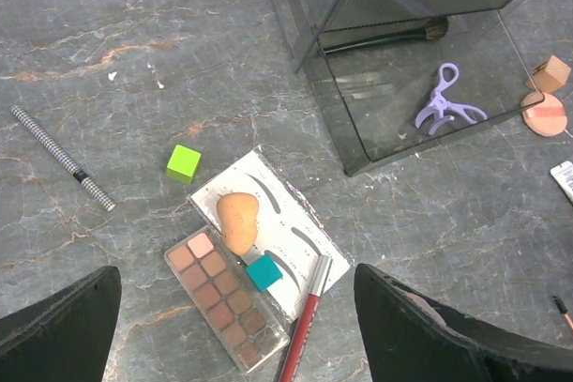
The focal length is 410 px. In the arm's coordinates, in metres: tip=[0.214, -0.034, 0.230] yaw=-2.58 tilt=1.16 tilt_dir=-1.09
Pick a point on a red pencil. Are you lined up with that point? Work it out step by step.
Red pencil: at (303, 326)
Going straight down, the gripper lands at: (191, 309)
Error right in the picture ≈ 0.101 m
Error up in the picture ≈ -0.014 m
Picture right, in the arm's axes = (cos(yaw), sin(yaw)) = (cos(-2.58), sin(-2.58)) = (-0.846, -0.533)
Picture up, in the arm's axes = (-sin(yaw), cos(yaw)) = (0.533, -0.846)
Move = error right · picture right + error up · picture up = 0.101 · (-0.846, -0.533) + (-0.014) · (0.533, -0.846) = (-0.093, -0.042) m
Goal = tip + move = (0.214, -0.034) + (-0.093, -0.042) = (0.121, -0.076) m
Length of the move = √((-0.093)² + (-0.042)²) = 0.102 m
Lined up (within 0.02 m)? 0.102 ≥ 0.02, so no
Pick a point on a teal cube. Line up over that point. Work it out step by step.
Teal cube: at (263, 272)
Going straight down, the gripper lands at: (191, 309)
Error right in the picture ≈ 0.061 m
Error up in the picture ≈ 0.031 m
Picture right, in the arm's axes = (cos(yaw), sin(yaw)) = (cos(-2.58), sin(-2.58)) = (-0.846, -0.533)
Picture up, in the arm's axes = (-sin(yaw), cos(yaw)) = (0.533, -0.846)
Move = error right · picture right + error up · picture up = 0.061 · (-0.846, -0.533) + 0.031 · (0.533, -0.846) = (-0.035, -0.059) m
Goal = tip + move = (0.214, -0.034) + (-0.035, -0.059) = (0.179, -0.093) m
Length of the move = √((-0.035)² + (-0.059)²) = 0.069 m
Lined up before the move (within 0.02 m)? 0.069 ≥ 0.02, so no
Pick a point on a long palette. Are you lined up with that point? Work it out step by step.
Long palette: at (226, 297)
Going straight down, the gripper lands at: (191, 309)
Error right in the picture ≈ 0.032 m
Error up in the picture ≈ 0.011 m
Picture right, in the arm's axes = (cos(yaw), sin(yaw)) = (cos(-2.58), sin(-2.58)) = (-0.846, -0.533)
Picture up, in the arm's axes = (-sin(yaw), cos(yaw)) = (0.533, -0.846)
Move = error right · picture right + error up · picture up = 0.032 · (-0.846, -0.533) + 0.011 · (0.533, -0.846) = (-0.021, -0.026) m
Goal = tip + move = (0.214, -0.034) + (-0.021, -0.026) = (0.193, -0.060) m
Length of the move = √((-0.021)² + (-0.026)²) = 0.033 m
Lined up (within 0.02 m)? 0.033 ≥ 0.02, so no
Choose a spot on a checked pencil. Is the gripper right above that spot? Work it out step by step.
Checked pencil: at (62, 157)
Going straight down, the gripper lands at: (191, 309)
Error right in the picture ≈ -0.121 m
Error up in the picture ≈ 0.134 m
Picture right, in the arm's axes = (cos(yaw), sin(yaw)) = (cos(-2.58), sin(-2.58)) = (-0.846, -0.533)
Picture up, in the arm's axes = (-sin(yaw), cos(yaw)) = (0.533, -0.846)
Move = error right · picture right + error up · picture up = -0.121 · (-0.846, -0.533) + 0.134 · (0.533, -0.846) = (0.174, -0.049) m
Goal = tip + move = (0.214, -0.034) + (0.174, -0.049) = (0.388, -0.083) m
Length of the move = √(0.174² + (-0.049)²) = 0.181 m
Lined up (within 0.02 m)? 0.181 ≥ 0.02, so no
